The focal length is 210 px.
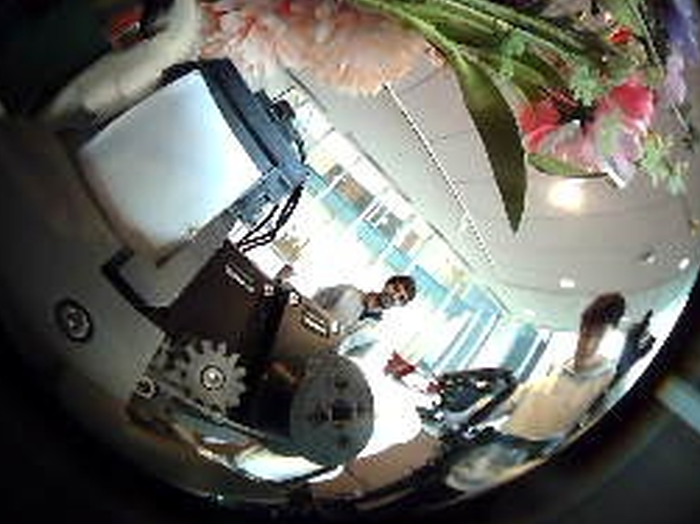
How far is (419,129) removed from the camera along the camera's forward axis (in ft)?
5.413

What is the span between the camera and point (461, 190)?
196.5 cm

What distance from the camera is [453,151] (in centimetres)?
161.5

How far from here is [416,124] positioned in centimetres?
161.8

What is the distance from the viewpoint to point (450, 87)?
3.527ft

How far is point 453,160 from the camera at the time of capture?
1703 mm
